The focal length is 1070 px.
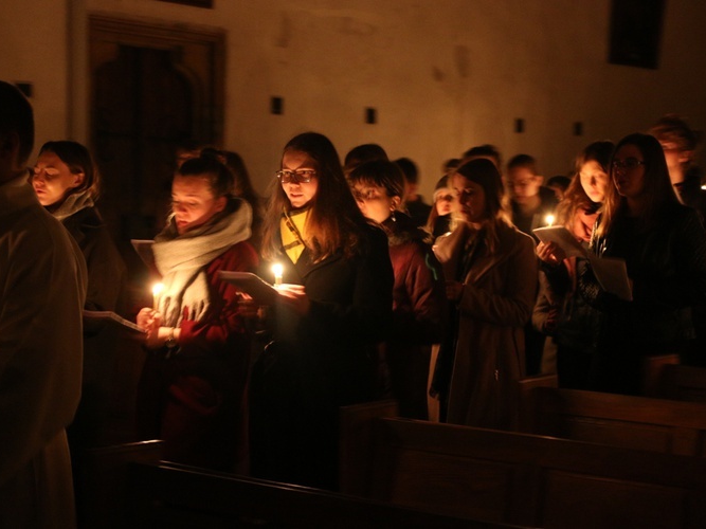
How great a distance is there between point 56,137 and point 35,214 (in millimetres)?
6080

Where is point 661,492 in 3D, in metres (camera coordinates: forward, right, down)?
(2.70, 0.78, 0.57)

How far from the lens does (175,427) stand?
13.6ft

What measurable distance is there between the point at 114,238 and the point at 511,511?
6.47 metres

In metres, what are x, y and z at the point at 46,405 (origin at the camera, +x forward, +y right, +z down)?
(2.37, -0.68, 0.31)

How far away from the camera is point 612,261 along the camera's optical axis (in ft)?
14.0

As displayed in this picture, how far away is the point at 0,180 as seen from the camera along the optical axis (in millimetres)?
2491

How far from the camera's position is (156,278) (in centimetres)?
436

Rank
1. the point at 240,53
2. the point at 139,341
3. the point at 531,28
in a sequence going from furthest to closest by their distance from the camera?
the point at 531,28
the point at 240,53
the point at 139,341

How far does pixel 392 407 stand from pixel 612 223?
1876mm

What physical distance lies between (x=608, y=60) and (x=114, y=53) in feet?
20.5

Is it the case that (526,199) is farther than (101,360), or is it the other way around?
(526,199)

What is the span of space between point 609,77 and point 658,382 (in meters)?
9.04

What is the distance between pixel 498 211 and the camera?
5070mm

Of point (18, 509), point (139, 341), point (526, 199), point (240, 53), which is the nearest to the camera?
point (18, 509)

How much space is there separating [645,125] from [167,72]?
20.9ft

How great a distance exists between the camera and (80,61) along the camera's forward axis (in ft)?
27.9

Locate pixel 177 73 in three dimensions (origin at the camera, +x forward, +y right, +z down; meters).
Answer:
(9.29, -1.53, -1.66)

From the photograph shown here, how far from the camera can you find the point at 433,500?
9.87ft

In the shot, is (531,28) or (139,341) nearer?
(139,341)

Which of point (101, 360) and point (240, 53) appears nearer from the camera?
point (101, 360)

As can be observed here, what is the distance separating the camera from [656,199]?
14.8 feet

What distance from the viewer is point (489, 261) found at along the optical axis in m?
5.03
